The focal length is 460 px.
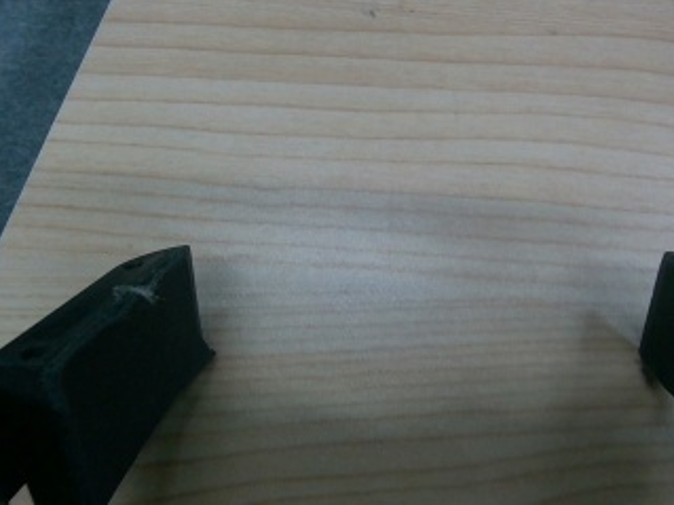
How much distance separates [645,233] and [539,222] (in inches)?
0.99

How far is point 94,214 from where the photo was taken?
0.118 meters

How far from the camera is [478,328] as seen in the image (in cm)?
9.8

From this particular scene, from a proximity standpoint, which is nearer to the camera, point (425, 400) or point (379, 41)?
point (425, 400)

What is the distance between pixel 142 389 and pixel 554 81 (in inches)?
4.95

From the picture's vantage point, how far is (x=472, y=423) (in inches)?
3.54

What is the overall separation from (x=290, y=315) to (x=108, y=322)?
0.043m

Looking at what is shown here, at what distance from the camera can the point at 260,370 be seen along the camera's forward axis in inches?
3.87

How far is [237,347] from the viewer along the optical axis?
0.101 m

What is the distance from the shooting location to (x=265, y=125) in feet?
0.410

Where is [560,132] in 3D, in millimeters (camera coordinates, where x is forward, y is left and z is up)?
(117, -60, 32)

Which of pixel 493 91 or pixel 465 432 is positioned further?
pixel 493 91

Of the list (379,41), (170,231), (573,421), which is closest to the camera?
(573,421)

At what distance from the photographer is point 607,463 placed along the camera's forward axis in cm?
8.4

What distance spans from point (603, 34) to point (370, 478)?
13.9cm

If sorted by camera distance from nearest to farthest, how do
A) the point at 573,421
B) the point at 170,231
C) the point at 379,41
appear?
the point at 573,421, the point at 170,231, the point at 379,41

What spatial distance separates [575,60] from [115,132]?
131mm

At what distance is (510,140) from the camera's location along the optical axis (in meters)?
0.117

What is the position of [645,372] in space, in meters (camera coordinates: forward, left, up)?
(0.090, -0.065, -0.025)

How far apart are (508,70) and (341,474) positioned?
4.46 inches

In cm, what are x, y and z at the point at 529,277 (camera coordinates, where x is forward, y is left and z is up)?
(10.1, -4.4, -0.6)

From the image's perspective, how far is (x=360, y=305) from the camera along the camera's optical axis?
0.336 ft

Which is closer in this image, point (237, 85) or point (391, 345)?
point (391, 345)
